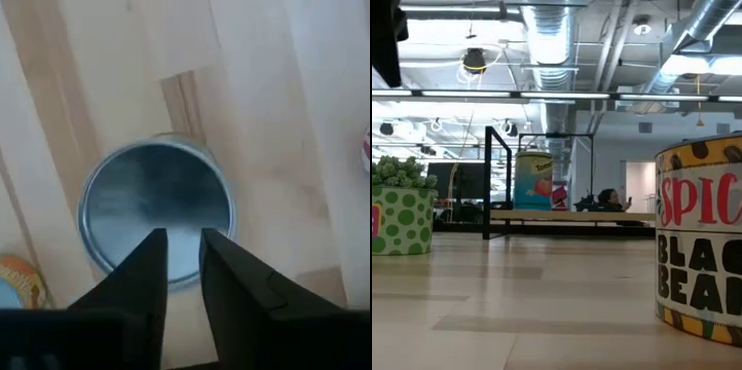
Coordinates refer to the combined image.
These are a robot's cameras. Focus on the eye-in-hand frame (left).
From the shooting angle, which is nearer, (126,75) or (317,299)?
(317,299)

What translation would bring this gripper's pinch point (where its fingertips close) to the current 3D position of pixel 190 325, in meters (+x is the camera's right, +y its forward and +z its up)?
(0.004, 0.155, -0.091)

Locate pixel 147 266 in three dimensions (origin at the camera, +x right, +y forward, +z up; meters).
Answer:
(-0.009, 0.076, -0.019)

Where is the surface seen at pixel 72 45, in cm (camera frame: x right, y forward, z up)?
(-7.8, 22.5, 9.7)

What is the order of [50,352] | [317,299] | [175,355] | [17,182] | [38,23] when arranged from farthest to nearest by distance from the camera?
[175,355] > [17,182] > [38,23] > [317,299] > [50,352]

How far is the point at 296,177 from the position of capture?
0.783ft

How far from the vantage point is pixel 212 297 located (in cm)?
9.0

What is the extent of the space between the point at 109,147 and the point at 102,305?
7.52 inches

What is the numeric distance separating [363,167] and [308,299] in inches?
7.76

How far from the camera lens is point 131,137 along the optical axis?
0.778 feet

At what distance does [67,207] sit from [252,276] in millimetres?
205

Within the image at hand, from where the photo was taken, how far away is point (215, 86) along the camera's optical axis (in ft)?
0.749

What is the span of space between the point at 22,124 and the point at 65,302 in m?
0.146

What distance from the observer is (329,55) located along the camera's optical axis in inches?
8.75

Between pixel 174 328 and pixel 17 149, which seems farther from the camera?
pixel 174 328

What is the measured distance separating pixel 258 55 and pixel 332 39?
0.150 feet

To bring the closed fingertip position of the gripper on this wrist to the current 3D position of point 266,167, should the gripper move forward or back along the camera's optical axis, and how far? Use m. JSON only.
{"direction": "forward", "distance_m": 0.128}

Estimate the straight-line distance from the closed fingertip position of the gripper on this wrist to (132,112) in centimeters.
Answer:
14.7

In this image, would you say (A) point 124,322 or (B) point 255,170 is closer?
(A) point 124,322

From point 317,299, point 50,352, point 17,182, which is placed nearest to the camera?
point 50,352

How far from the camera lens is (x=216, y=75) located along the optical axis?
0.745 feet

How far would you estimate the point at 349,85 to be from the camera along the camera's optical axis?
226mm

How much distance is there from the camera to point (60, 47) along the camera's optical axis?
22.6 centimetres

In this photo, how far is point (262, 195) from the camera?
24.2cm

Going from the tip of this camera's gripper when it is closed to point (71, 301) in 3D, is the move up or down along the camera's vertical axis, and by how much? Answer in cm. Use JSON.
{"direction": "down", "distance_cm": 7.6}

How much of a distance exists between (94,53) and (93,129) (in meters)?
0.052

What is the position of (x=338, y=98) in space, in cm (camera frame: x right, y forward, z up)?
(9.9, 22.7, 5.6)
